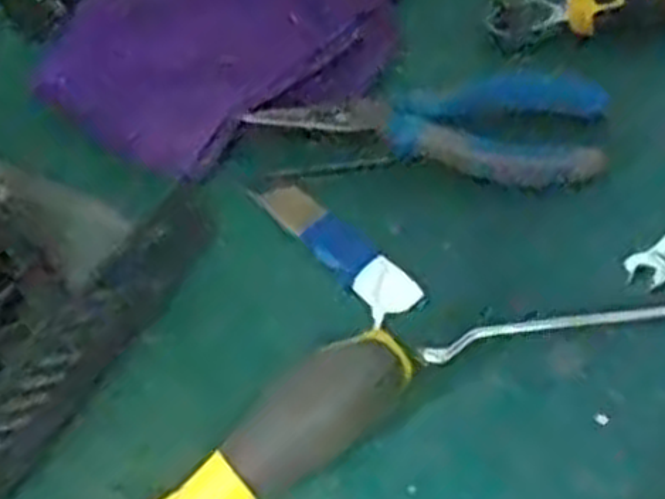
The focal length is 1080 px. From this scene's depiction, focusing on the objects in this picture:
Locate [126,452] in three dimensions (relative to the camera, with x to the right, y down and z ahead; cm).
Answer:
(-7.6, 7.6, 41.8)

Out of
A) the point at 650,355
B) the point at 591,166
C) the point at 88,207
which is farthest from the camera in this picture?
the point at 88,207

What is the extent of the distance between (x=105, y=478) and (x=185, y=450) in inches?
1.19

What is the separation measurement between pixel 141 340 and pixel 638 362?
0.196 metres

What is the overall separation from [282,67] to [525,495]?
0.796 feet

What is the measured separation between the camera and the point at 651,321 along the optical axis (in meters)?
0.398

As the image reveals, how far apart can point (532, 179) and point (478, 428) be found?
0.378 feet

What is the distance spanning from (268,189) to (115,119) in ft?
0.276

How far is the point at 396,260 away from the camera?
17.72 inches

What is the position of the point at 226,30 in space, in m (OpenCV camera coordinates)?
(-0.051, -0.107, 0.533)

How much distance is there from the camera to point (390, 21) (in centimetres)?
53.0

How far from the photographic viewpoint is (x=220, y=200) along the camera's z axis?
0.490 meters

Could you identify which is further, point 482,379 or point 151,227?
point 151,227

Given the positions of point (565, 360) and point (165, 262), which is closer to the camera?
point (565, 360)

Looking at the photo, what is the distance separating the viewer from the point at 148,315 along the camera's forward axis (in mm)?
451

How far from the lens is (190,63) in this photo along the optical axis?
1.736ft

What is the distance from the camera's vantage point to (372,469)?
39.1 cm

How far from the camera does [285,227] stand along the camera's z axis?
0.477m

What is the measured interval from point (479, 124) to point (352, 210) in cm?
6.7

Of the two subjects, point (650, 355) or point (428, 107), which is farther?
point (428, 107)

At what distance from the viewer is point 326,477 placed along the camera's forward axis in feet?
1.294

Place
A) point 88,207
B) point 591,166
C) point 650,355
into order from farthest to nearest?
point 88,207 → point 591,166 → point 650,355

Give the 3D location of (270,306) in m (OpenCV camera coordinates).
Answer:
(-0.025, 0.023, 0.447)
